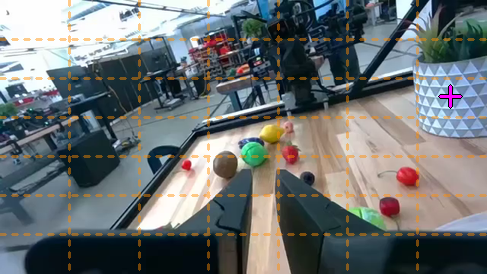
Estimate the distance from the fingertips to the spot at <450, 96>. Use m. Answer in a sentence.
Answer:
That's about 0.407m.
